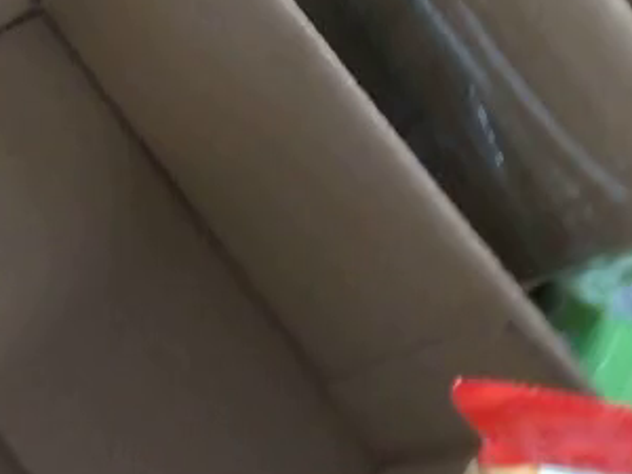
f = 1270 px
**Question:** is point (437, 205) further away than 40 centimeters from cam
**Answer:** No.

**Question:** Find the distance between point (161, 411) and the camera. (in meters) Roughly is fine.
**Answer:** About 0.41 meters.

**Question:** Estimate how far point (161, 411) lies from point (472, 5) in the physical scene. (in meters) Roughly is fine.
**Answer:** About 0.17 meters.

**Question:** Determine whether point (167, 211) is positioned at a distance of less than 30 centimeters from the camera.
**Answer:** No.

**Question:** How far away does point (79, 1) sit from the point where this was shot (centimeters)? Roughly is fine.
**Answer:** About 40 centimeters.

